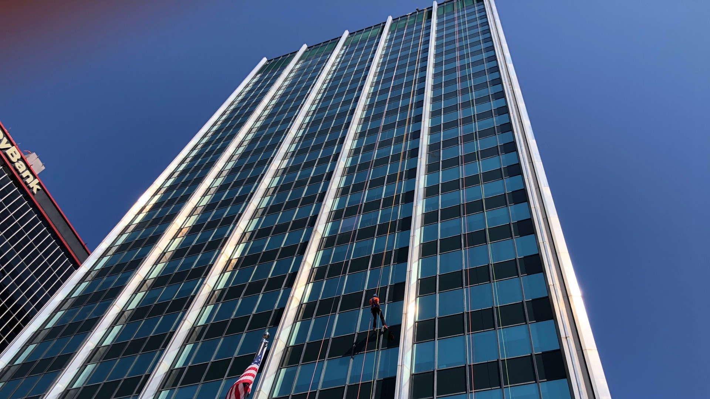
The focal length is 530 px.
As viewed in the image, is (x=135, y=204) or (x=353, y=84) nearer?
(x=135, y=204)

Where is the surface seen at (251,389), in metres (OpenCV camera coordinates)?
(-5.31, 9.75, 27.08)

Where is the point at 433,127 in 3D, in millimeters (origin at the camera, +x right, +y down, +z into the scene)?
(7479, -6913, 50438)

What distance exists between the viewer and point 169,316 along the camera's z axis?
3659 centimetres

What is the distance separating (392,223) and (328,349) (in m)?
12.0

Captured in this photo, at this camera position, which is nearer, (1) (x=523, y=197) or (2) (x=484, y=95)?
(1) (x=523, y=197)

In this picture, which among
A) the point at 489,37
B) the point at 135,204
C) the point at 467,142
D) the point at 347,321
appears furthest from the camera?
the point at 489,37

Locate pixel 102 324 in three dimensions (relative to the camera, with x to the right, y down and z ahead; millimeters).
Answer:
(-17791, 8785, 37125)

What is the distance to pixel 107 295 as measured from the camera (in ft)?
136

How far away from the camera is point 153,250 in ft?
147

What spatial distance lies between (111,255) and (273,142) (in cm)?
2144

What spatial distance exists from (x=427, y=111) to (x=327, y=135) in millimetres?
11349

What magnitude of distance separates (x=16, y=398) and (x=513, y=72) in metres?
50.4

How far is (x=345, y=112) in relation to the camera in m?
61.7

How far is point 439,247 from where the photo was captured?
111 ft

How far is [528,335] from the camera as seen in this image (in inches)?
1003

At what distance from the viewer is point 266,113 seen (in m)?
72.0

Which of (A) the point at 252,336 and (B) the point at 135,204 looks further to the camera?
(B) the point at 135,204

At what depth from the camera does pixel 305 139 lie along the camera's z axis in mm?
59094

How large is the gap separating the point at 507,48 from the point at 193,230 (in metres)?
40.7

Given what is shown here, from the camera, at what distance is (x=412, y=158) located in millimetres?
46188

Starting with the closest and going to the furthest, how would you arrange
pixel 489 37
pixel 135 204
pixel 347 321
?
pixel 347 321
pixel 135 204
pixel 489 37

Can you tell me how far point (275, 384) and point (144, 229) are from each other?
28.5 m
